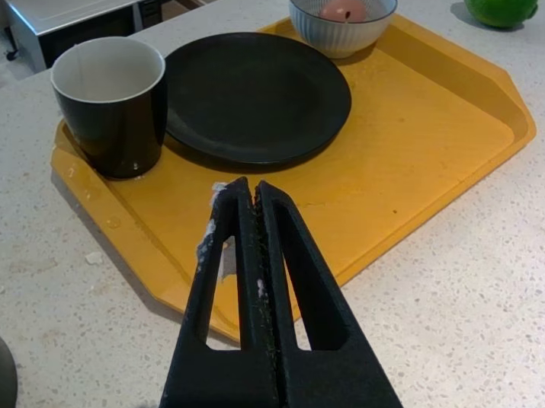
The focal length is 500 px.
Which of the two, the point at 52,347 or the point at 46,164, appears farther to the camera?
the point at 46,164

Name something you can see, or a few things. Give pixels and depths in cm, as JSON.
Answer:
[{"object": "egg", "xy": [344, 8], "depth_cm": 56.5}, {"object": "mug", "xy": [110, 110], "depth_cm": 35.8}]

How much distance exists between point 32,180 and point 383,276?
0.31 metres

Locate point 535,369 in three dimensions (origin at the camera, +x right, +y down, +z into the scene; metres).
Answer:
(0.178, 0.113, 0.355)

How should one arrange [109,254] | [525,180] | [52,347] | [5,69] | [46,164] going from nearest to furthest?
[52,347], [109,254], [46,164], [525,180], [5,69]

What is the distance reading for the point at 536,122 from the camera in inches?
21.06

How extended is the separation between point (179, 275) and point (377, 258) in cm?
15.5

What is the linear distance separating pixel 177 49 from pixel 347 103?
0.19 metres

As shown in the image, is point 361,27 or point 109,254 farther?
point 361,27

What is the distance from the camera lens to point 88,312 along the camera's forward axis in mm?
344

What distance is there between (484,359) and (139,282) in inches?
9.87

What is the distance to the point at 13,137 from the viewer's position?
0.45 meters

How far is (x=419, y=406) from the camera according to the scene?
0.33 meters

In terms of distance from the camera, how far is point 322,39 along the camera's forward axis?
539 mm

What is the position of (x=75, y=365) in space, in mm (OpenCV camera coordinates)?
(-134, 110, 318)

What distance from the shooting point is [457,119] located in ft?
1.73

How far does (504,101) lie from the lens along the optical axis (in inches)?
20.58

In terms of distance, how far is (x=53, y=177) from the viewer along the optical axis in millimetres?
424
